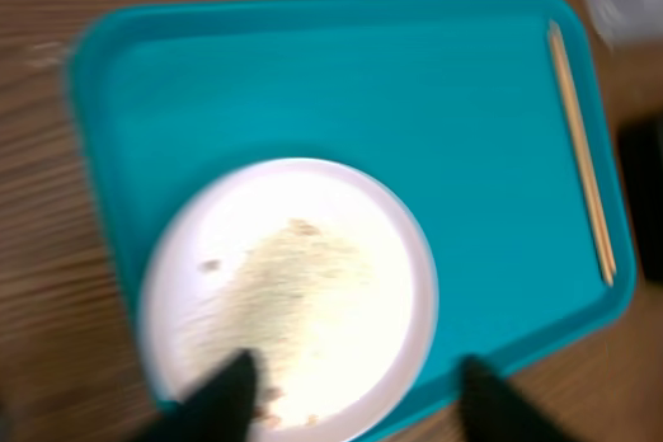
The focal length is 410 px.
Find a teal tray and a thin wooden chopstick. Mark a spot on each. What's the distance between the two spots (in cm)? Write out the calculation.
Teal tray: pixel (398, 87), depth ≈ 31.6 cm
Thin wooden chopstick: pixel (555, 37), depth ≈ 38.0 cm
Offset across the image ≈ 16.7 cm
Depth offset = 38.0 - 31.6 = 6.4 cm
Distance = √(offset across the image² + depth offset²) = √(16.7² + 6.4²) = 17.9 cm
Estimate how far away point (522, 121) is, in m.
0.363
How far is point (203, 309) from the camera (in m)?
0.246
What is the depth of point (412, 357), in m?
0.290
